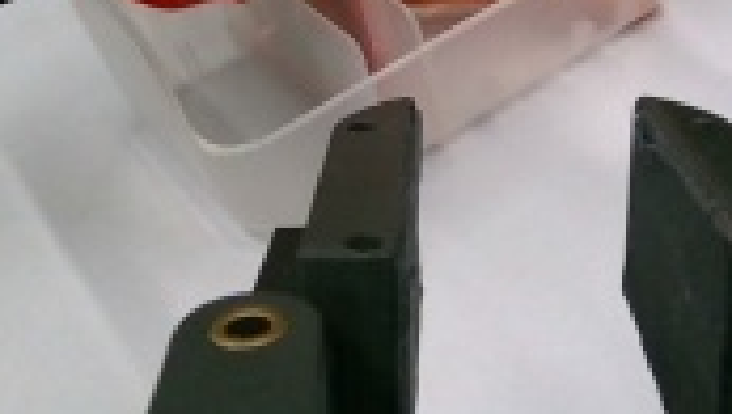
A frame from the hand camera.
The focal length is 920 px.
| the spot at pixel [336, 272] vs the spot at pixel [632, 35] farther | spot at pixel [632, 35] |
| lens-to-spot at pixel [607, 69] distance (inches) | 14.5 |
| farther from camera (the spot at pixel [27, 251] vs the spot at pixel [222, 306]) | spot at pixel [27, 251] |
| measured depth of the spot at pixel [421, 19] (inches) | 16.3 |
